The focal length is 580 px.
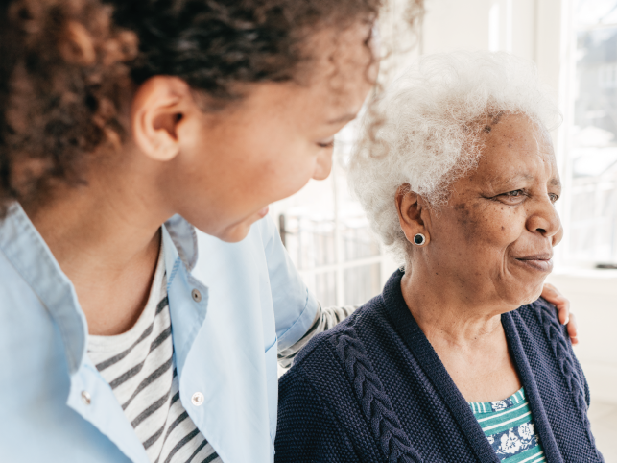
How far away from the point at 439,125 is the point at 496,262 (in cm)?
33

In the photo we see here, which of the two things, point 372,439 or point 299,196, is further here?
point 299,196

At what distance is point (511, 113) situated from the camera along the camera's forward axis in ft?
4.20

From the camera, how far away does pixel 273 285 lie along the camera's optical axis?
1.30 metres

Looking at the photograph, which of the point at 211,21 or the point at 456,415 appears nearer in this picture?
the point at 211,21

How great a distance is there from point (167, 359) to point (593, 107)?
10.7 ft

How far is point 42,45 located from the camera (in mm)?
560

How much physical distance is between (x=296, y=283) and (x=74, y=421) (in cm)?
66

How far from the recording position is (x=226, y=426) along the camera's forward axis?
3.14ft

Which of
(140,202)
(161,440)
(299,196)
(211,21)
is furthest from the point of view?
(299,196)

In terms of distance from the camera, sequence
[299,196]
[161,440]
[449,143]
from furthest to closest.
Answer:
[299,196] → [449,143] → [161,440]

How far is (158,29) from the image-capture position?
60cm

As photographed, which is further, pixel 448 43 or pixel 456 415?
pixel 448 43

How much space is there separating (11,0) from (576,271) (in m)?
3.50

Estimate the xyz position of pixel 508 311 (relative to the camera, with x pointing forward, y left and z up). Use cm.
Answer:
(140, -49, -20)

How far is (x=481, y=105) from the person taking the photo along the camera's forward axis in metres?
1.28

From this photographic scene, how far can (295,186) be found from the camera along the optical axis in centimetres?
75

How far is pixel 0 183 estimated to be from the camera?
0.65 metres

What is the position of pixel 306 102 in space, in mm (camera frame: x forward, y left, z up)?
(689, 2, 154)

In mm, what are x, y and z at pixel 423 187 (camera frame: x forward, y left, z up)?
(1311, -263, 100)

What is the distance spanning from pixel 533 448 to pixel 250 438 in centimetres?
66

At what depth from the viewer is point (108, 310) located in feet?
2.80

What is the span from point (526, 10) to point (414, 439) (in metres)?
2.95
